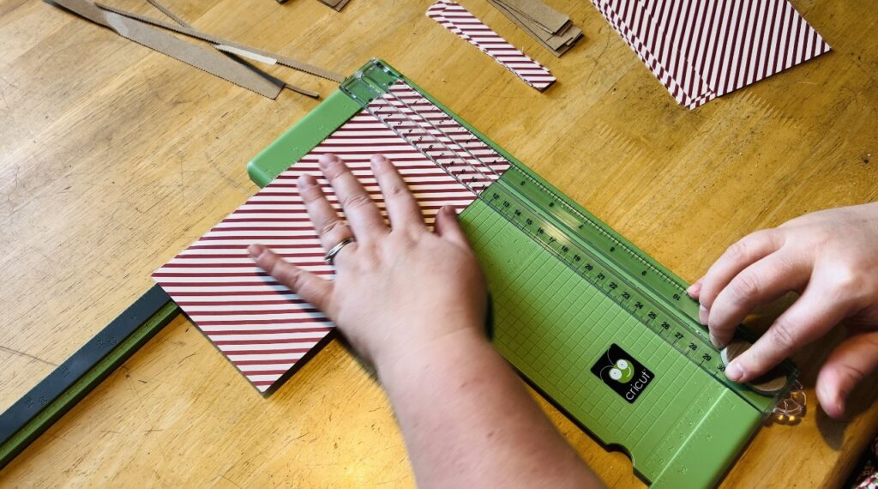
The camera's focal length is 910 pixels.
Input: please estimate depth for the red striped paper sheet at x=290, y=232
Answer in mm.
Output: 574 mm
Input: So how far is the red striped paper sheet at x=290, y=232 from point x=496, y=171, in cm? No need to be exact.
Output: 14 cm
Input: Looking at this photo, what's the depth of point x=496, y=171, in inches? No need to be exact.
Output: 24 in
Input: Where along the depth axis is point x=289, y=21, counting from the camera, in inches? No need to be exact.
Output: 26 in
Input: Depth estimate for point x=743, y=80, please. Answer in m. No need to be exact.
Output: 0.64 m
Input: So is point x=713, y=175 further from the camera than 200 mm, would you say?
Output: yep
